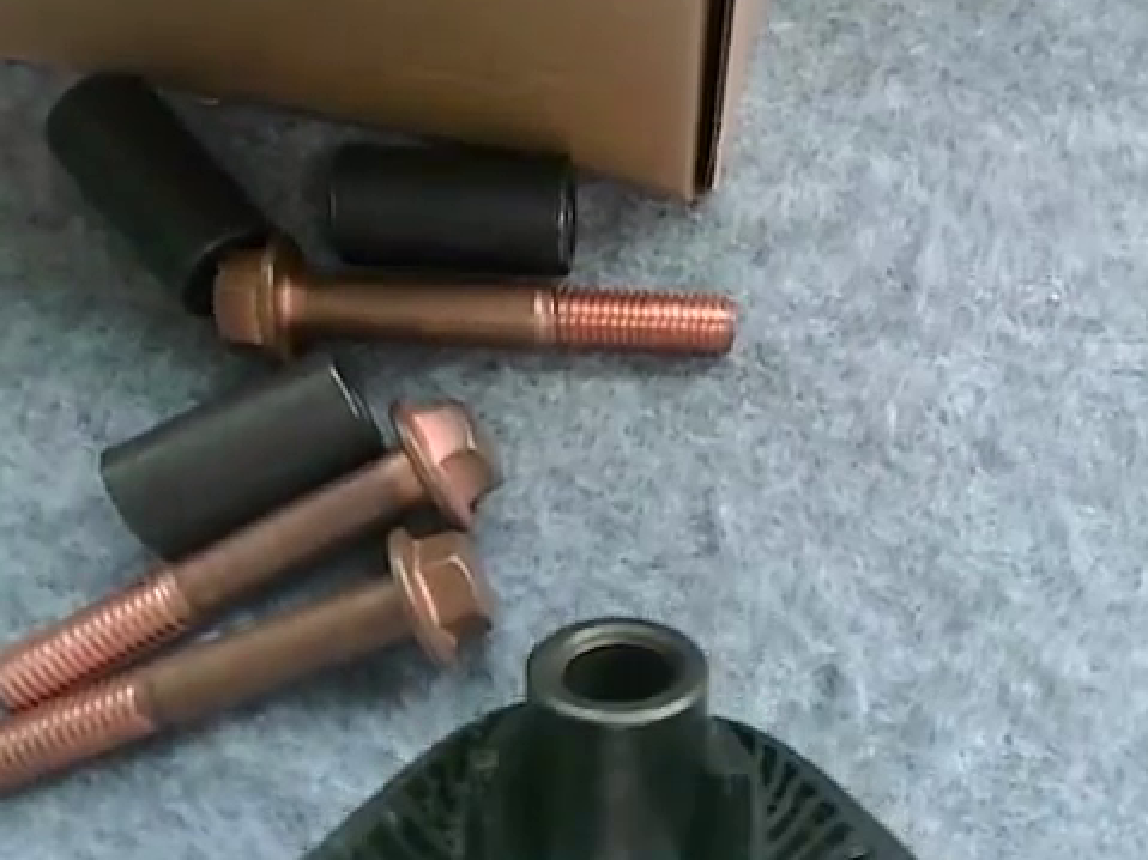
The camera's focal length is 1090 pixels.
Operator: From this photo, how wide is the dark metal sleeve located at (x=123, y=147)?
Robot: 0.7 inches
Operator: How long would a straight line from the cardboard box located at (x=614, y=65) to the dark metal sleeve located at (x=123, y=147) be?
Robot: They're about 2.9 inches apart.
